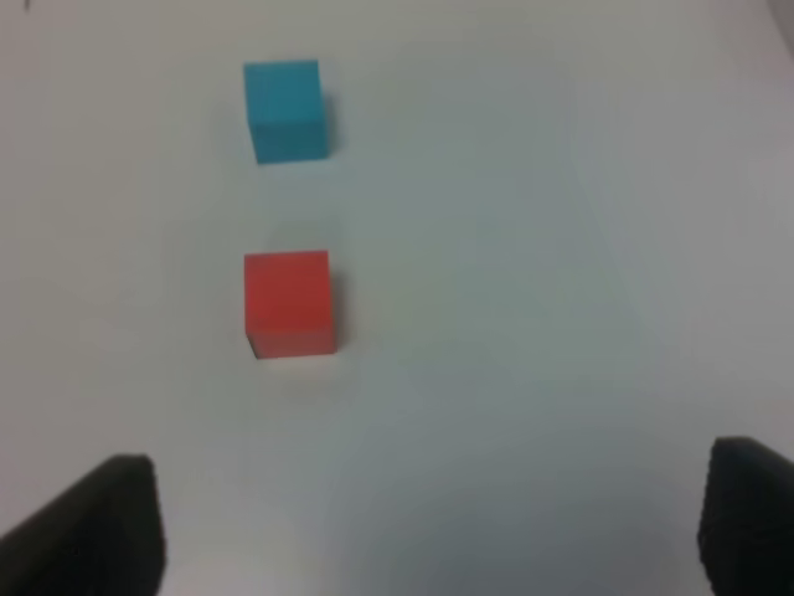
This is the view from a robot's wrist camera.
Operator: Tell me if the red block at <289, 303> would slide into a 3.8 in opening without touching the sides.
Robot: yes
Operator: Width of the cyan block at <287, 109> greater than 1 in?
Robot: yes
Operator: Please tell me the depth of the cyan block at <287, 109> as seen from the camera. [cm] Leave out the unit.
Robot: 38.3
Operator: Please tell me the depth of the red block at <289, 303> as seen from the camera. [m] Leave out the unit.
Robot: 0.334
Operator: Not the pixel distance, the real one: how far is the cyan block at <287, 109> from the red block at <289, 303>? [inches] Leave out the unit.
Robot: 4.3
